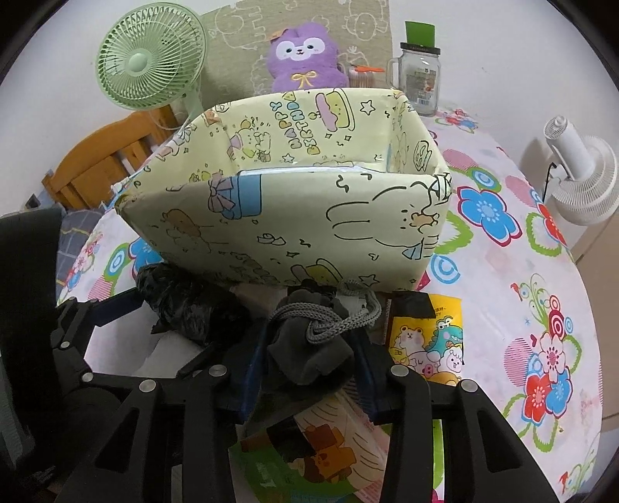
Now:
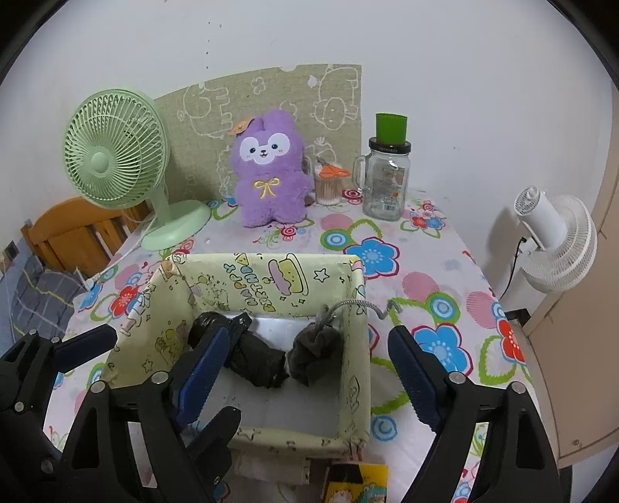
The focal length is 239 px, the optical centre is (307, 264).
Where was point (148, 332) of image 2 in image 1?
[183, 165]
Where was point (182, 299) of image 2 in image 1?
[221, 148]
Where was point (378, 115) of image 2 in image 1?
[407, 22]
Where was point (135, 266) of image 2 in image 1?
hidden
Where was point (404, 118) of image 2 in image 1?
[432, 26]
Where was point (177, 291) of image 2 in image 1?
[217, 139]
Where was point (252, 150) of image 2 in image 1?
[289, 50]
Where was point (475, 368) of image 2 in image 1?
[523, 233]
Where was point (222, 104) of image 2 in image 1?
[255, 20]
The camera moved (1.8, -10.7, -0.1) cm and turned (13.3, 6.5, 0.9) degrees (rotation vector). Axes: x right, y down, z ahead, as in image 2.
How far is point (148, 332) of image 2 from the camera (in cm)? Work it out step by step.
Same point in image 1: (183, 165)
Lens distortion: too large to triangulate
Depth ≈ 17.5 cm
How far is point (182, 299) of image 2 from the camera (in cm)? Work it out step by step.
Same point in image 1: (221, 148)
Lens distortion: too large to triangulate
Depth ≈ 23.1 cm
